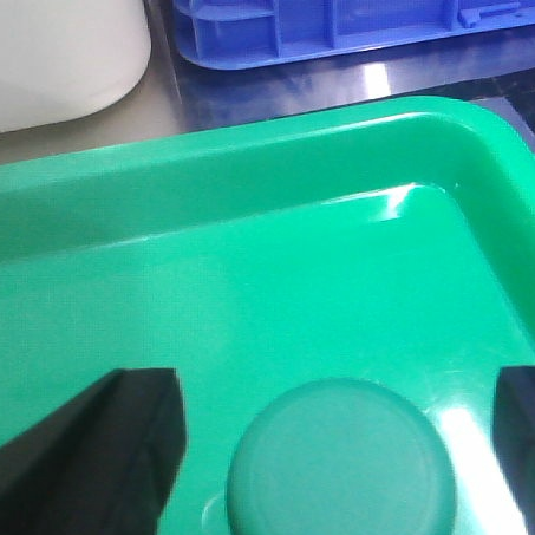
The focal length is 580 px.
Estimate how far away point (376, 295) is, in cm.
21.0
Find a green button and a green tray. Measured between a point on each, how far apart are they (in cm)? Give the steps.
Green button: at (343, 478), depth ≈ 9.6 cm
Green tray: at (392, 245), depth ≈ 22.5 cm
Offset in the image plane ≈ 4.7 cm
Depth offset = 22.5 - 9.6 = 12.9 cm
Distance = √(offset in the image plane² + depth offset²) = √(4.7² + 12.9²) = 13.7 cm
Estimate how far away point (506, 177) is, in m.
0.21
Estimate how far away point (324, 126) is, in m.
0.23
